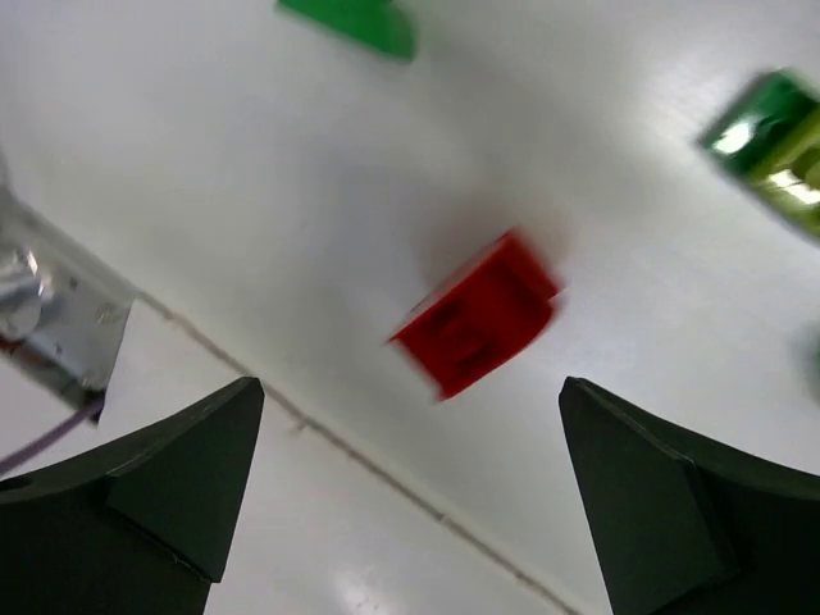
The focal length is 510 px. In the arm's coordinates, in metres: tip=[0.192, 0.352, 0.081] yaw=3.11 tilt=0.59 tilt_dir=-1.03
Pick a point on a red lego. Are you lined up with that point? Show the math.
Red lego: at (482, 317)
Where the gripper would land: (446, 338)
Gap right in the image ≈ 0.014 m
Gap up in the image ≈ 0.010 m
Image right, in the arm's axes = (cos(yaw), sin(yaw)) = (cos(3.11), sin(3.11)) = (-1.000, 0.032)
Image up, in the arm's axes = (-sin(yaw), cos(yaw)) = (-0.032, -1.000)
Move = gap right · image right + gap up · image up = 0.014 · (-1.000, 0.032) + 0.010 · (-0.032, -1.000) = (-0.014, -0.010) m
Goal = tip + move = (0.192, 0.352) + (-0.014, -0.010) = (0.178, 0.342) m
Distance to move = √((-0.014)² + (-0.010)²) = 0.017 m
Lined up (within 0.02 m)? 0.017 < 0.02, so yes
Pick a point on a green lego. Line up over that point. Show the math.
Green lego: at (377, 24)
Where the gripper would land: (446, 338)
Gap right in the image ≈ -0.032 m
Gap up in the image ≈ 0.105 m
Image right, in the arm's axes = (cos(yaw), sin(yaw)) = (cos(3.11), sin(3.11)) = (-1.000, 0.032)
Image up, in the arm's axes = (-sin(yaw), cos(yaw)) = (-0.032, -1.000)
Move = gap right · image right + gap up · image up = -0.032 · (-1.000, 0.032) + 0.105 · (-0.032, -1.000) = (0.029, -0.106) m
Goal = tip + move = (0.192, 0.352) + (0.029, -0.106) = (0.221, 0.246) m
Distance to move = √(0.029² + (-0.106)²) = 0.110 m
Lined up before the move (within 0.02 m)? 0.110 ≥ 0.02, so no
